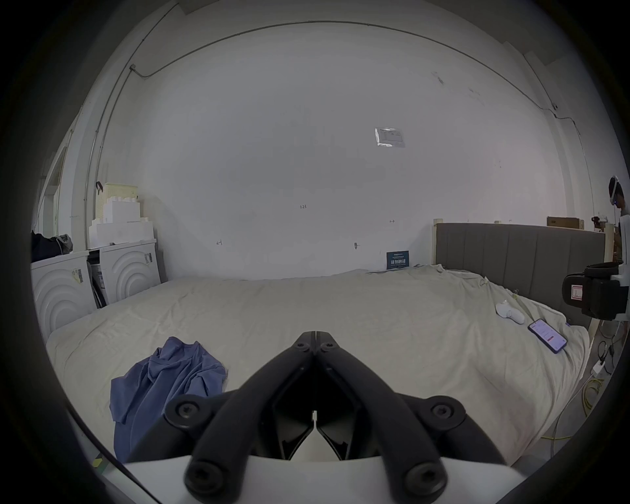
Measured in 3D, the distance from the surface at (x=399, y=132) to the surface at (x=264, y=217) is 3.9 ft.
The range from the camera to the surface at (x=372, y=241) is 4.0 ft.
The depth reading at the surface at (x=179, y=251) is 4.2 ft.
